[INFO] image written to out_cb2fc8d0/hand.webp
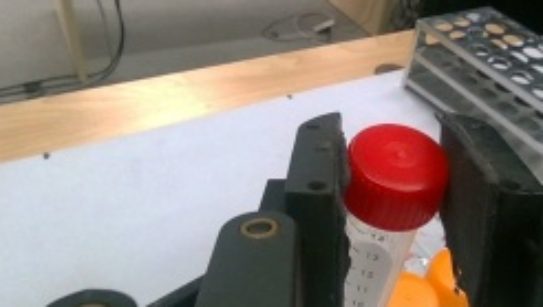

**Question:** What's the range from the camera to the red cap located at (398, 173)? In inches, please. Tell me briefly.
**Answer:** Roughly 3.8 inches from the viewpoint.

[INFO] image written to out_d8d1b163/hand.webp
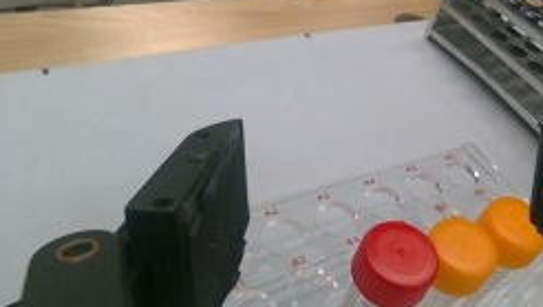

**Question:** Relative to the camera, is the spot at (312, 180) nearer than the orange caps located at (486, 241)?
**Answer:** no

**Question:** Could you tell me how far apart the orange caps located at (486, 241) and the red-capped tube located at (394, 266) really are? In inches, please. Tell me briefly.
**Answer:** The distance is about 1.4 inches.

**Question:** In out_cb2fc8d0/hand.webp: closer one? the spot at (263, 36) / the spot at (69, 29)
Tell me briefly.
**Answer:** The spot at (69, 29) is in front.

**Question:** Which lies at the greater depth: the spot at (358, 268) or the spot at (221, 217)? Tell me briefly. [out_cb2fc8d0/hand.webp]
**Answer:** The spot at (221, 217) sits farther back.

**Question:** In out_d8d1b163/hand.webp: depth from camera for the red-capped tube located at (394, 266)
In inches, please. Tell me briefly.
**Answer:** The depth is 4.5 inches.

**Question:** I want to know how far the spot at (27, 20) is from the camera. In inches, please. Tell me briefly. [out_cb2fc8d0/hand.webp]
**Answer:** Looks like 76.9 inches.

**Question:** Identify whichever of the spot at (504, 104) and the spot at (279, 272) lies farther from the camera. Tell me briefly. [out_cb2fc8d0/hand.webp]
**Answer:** I'd go with the spot at (504, 104).

